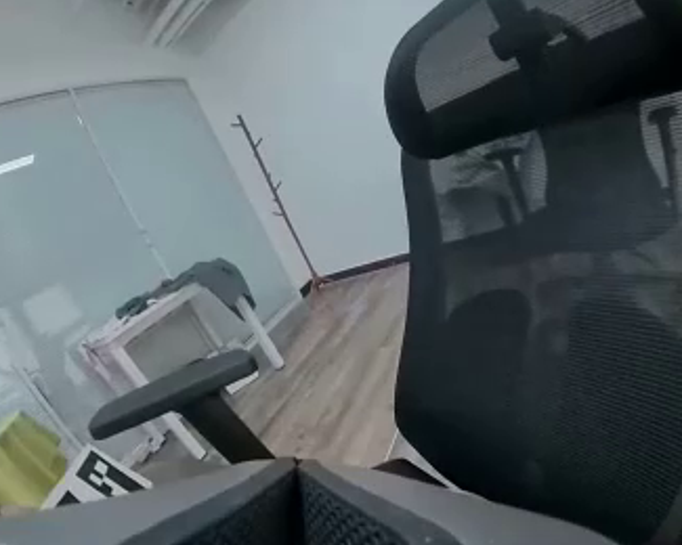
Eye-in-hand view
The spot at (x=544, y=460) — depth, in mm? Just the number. 281
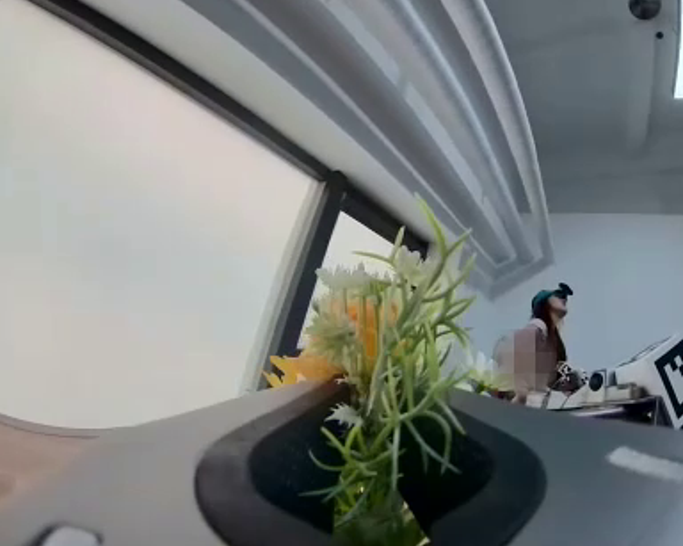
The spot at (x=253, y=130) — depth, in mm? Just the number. 976
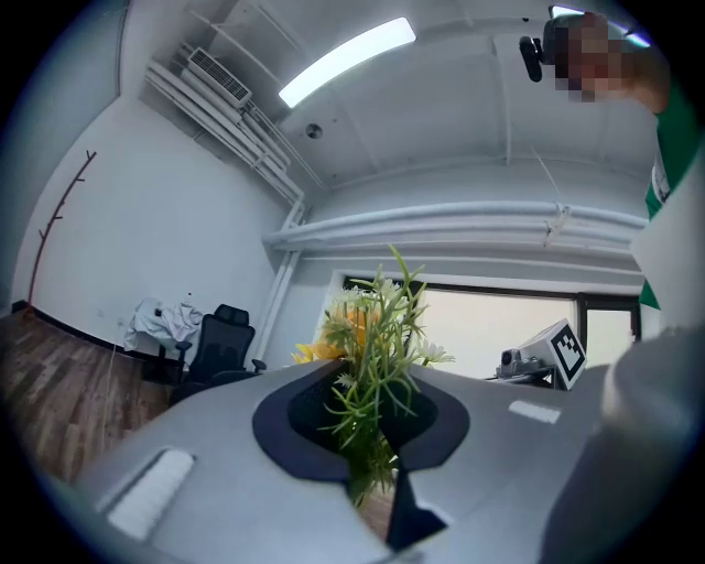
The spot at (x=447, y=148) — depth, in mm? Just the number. 1512
